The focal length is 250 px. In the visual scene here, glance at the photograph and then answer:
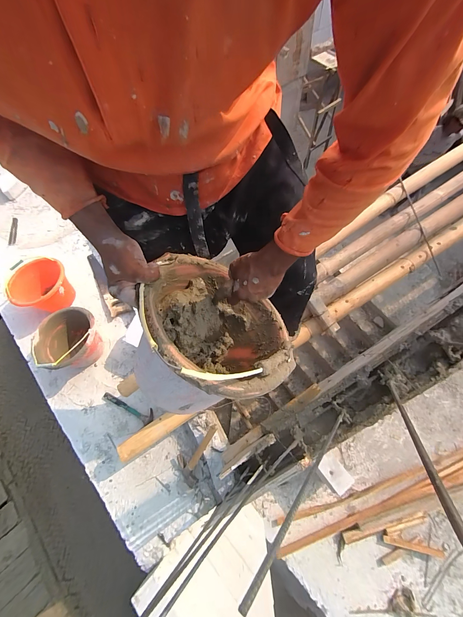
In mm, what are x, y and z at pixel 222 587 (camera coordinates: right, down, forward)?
(-42, 1303, 1184)

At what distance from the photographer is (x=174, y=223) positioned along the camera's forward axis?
44.9 cm

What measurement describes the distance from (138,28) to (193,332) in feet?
1.18

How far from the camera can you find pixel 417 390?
0.66m

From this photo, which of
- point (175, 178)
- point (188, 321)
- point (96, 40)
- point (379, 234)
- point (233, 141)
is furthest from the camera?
point (379, 234)

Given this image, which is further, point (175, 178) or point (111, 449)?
point (111, 449)

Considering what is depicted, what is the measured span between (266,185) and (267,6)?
1.018 ft

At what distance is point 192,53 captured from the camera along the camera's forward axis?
165 millimetres

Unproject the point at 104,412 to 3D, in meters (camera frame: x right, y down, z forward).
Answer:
(-0.574, 0.473, 1.149)

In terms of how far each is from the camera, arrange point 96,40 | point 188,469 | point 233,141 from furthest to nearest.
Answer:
1. point 188,469
2. point 233,141
3. point 96,40

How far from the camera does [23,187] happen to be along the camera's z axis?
72.52 inches

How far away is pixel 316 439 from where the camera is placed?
30.79 inches

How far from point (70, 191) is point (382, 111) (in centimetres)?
34.3

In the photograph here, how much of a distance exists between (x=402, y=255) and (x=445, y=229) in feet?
0.73

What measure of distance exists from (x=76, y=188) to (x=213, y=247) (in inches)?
10.05

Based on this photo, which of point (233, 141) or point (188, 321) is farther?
point (188, 321)

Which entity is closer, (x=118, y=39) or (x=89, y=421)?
(x=118, y=39)

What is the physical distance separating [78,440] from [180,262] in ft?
3.62

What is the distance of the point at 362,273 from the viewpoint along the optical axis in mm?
1088

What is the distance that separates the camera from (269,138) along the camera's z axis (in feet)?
1.38

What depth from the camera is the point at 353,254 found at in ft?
3.64

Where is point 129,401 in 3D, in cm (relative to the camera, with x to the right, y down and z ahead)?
(-46.1, 42.0, 114.9)

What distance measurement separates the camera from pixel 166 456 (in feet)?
3.49
